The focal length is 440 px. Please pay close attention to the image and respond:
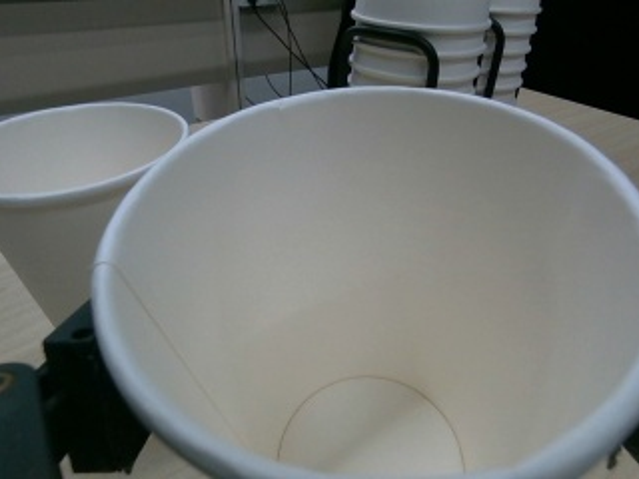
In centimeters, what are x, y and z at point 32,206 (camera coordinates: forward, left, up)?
(13.5, 8.9, 1.0)

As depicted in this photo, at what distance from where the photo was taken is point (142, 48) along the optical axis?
4.838 feet

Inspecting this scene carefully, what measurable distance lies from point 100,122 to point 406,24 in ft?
0.561

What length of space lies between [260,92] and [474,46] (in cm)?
170.6

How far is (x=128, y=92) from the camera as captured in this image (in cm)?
152.8

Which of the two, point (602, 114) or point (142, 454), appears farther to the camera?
point (602, 114)

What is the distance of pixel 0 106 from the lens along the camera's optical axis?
137.6 centimetres

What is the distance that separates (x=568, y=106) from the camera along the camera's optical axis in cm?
54.6

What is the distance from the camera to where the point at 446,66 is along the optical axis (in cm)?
25.4

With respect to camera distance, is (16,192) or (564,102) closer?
(16,192)

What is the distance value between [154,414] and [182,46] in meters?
1.703

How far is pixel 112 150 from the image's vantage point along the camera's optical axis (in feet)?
0.679

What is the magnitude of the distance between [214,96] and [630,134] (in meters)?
1.600

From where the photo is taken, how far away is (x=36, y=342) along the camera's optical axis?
0.728 feet

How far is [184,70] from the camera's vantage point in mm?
1583

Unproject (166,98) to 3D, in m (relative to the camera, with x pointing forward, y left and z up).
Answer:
(1.798, 0.632, 0.583)

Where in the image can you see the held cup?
[382,280]

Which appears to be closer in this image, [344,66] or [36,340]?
[36,340]
